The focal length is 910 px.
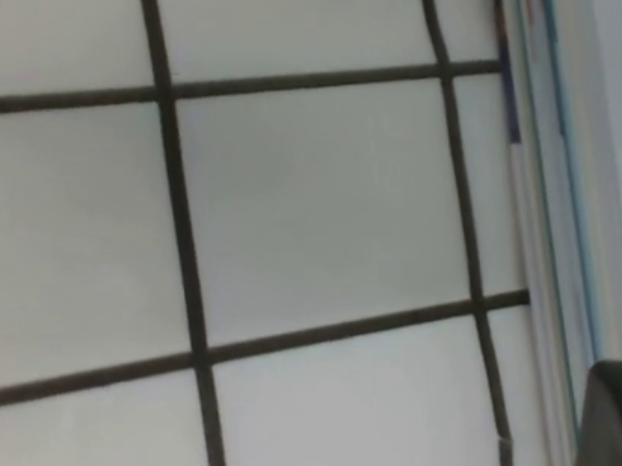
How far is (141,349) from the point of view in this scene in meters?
0.159

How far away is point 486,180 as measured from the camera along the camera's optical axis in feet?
0.603

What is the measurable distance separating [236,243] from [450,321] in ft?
0.155

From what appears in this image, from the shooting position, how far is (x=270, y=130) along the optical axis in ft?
0.541

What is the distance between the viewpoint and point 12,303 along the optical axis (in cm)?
15.0

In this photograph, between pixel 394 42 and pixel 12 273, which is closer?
pixel 12 273

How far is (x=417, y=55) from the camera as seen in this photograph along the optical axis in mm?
183

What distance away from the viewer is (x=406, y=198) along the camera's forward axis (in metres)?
0.174

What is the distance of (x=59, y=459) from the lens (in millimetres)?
153

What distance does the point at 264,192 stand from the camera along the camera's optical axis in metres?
0.164

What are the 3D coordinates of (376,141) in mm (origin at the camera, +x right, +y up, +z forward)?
(13, 18, 173)

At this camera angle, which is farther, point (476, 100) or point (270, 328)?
point (476, 100)

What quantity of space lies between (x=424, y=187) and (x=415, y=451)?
0.050m

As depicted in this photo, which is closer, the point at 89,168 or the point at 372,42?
the point at 89,168

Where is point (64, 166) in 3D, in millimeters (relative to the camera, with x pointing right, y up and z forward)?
(-41, 11, 152)

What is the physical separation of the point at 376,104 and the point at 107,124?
51mm

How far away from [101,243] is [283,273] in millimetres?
32

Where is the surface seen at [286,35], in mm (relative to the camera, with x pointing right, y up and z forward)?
(-5, 37, 169)

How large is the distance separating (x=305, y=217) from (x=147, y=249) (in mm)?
29

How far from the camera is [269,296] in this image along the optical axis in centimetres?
16.2

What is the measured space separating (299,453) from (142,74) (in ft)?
0.242
